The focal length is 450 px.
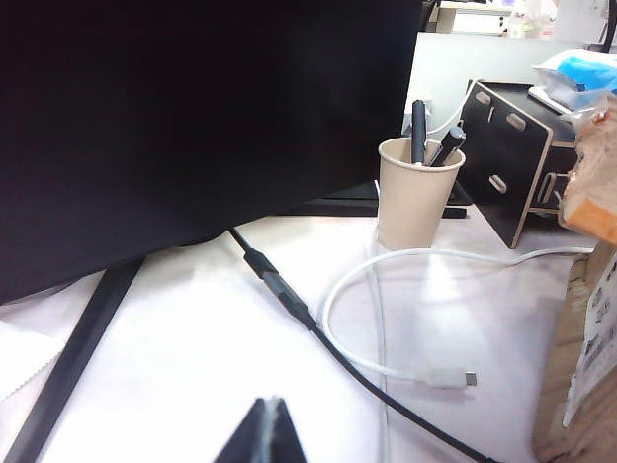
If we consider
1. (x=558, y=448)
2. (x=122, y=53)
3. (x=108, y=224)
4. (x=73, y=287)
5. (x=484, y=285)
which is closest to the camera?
(x=558, y=448)

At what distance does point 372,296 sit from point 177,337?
0.512 feet

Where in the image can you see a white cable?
(381,324)

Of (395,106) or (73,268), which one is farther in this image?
(395,106)

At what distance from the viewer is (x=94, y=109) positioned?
0.265 metres

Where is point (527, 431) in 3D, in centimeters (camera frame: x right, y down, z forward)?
(13.2, 12.0, 26.8)

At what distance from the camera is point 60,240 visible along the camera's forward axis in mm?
291

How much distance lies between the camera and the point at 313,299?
36.4 centimetres

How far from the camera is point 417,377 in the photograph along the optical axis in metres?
0.293

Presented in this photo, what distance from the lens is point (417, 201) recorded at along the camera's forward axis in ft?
1.291

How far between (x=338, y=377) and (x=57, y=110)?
23.3 centimetres

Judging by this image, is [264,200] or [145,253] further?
[264,200]

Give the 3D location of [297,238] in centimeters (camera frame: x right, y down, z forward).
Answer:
(-1.1, 0.7, 44.2)

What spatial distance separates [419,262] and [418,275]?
0.021m

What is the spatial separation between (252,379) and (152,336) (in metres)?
0.082

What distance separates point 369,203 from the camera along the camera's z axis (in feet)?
1.597

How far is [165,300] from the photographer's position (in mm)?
354

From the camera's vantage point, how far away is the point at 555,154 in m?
0.397
